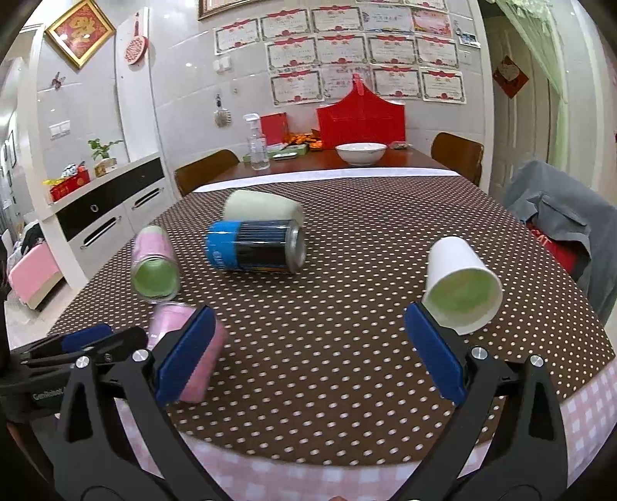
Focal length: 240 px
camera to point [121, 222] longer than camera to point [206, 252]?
Yes

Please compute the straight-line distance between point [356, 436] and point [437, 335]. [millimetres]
106 mm

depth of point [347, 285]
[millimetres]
265 mm

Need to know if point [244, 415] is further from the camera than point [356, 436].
Yes

